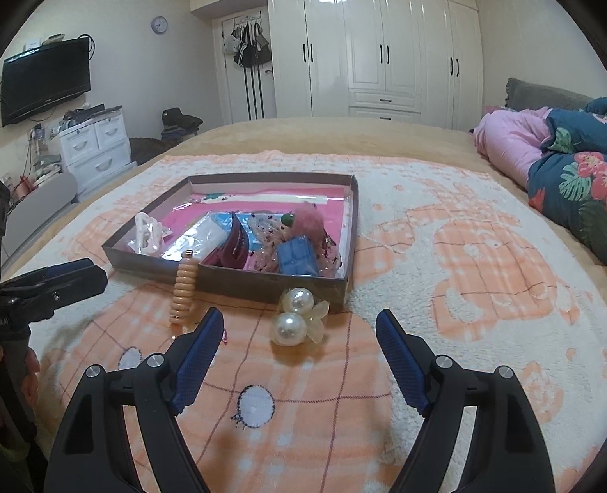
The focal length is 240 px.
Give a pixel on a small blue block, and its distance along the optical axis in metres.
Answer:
(296,257), 0.199 metres

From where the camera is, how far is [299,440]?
0.107m

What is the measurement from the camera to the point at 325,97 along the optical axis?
219.6 cm

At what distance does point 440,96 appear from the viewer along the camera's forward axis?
1878 millimetres

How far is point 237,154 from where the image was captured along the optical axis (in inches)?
25.22

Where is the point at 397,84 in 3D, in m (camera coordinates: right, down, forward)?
(0.988, -1.693, 1.942)

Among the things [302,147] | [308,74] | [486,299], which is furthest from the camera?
[308,74]

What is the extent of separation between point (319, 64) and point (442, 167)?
225.5 centimetres

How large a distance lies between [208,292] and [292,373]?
4.64 inches

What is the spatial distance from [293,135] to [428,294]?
837mm

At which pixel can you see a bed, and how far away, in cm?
(341, 135), 83.5 cm

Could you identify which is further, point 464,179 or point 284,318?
point 464,179

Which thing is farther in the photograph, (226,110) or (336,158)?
(226,110)

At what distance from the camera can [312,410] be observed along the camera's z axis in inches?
4.91

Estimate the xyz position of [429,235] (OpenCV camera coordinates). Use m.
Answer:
(0.157, -0.015, 0.269)

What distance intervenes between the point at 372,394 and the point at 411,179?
410mm

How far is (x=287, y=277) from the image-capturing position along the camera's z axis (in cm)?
17.9

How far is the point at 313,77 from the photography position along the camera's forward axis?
6.823ft

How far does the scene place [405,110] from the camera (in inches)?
82.13

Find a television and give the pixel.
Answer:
(44,78)
